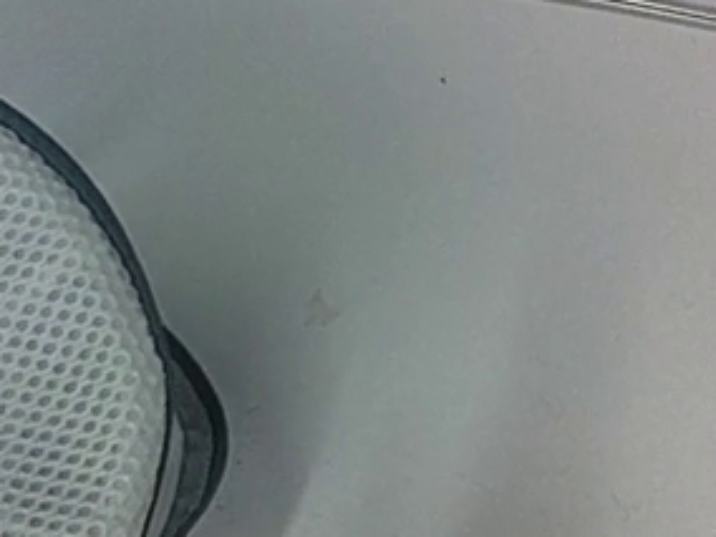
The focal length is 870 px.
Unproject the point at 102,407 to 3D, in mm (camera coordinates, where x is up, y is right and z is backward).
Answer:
(-31, -56, -184)

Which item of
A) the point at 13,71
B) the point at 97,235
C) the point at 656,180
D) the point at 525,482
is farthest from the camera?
the point at 13,71

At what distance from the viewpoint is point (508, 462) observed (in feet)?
1.060

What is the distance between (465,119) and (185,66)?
0.565ft

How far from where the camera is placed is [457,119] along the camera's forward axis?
17.82 inches

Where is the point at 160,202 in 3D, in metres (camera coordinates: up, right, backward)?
(0.033, -0.099, -0.425)

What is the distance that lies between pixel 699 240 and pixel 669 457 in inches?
4.63

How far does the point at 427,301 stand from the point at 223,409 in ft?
0.327

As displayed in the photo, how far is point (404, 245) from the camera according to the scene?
0.397 metres

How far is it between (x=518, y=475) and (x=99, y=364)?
0.188 meters

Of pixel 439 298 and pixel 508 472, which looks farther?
pixel 439 298

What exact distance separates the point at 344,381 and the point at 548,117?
194 mm

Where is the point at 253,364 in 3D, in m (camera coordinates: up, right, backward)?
(-0.040, -0.044, -0.359)

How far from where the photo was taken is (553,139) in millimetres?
438

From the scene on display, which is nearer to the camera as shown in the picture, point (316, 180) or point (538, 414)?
point (538, 414)

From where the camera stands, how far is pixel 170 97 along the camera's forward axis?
482mm

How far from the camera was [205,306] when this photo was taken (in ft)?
1.250

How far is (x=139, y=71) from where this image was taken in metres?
0.499

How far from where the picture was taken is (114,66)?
50.6 centimetres

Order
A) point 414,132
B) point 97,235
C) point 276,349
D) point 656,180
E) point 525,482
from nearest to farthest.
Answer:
point 97,235 < point 525,482 < point 276,349 < point 656,180 < point 414,132

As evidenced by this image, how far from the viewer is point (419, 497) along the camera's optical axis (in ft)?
1.037

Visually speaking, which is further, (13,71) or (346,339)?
(13,71)

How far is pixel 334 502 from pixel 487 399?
0.075 meters
